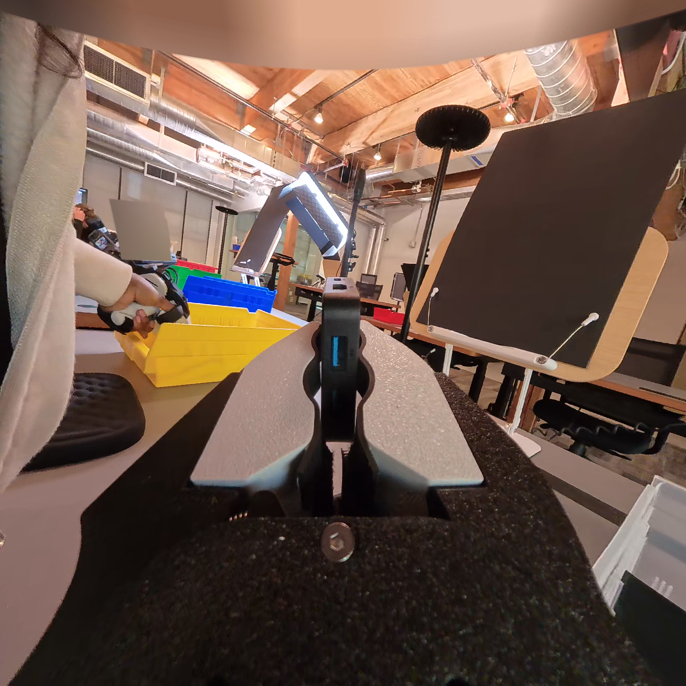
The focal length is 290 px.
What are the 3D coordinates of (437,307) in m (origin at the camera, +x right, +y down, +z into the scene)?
(0.188, -0.071, 0.571)

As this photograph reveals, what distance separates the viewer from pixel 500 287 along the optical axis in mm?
499

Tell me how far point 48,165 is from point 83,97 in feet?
0.129

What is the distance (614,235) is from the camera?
1.359ft

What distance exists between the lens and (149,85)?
11.298 feet

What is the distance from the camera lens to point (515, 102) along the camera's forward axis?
3.073 meters

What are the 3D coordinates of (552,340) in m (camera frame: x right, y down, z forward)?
(0.309, -0.004, 0.426)

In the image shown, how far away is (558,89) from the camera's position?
211.7cm

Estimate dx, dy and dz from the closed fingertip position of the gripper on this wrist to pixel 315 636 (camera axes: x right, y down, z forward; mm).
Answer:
(-2, 49, -104)

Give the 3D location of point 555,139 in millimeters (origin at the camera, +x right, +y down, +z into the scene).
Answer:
(385, -369, 522)

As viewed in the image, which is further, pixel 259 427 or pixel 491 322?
pixel 491 322

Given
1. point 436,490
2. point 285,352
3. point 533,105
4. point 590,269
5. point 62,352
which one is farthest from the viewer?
point 533,105

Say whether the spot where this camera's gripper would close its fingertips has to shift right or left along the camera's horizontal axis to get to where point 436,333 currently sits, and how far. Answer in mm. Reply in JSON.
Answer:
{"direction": "right", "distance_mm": 178}

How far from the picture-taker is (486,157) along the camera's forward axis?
10.513 feet

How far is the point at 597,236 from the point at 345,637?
57.6 cm

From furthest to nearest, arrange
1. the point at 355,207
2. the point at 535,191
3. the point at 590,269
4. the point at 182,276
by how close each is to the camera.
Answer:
the point at 182,276
the point at 355,207
the point at 535,191
the point at 590,269

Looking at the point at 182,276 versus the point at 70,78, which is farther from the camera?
the point at 182,276

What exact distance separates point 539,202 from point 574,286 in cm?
17.6

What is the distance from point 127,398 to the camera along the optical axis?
1.129 ft

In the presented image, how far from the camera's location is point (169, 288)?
0.494m

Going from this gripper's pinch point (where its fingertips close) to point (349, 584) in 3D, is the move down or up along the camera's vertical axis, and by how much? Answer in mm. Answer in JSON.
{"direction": "down", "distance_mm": 46}

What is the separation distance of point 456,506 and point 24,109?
220 mm

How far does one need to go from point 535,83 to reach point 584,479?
12.049 feet

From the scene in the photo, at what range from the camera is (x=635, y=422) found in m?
1.286

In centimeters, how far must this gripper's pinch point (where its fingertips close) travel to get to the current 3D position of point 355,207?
109.6

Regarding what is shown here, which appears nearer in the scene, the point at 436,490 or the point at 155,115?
the point at 436,490

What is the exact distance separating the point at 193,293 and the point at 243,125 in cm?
504.9
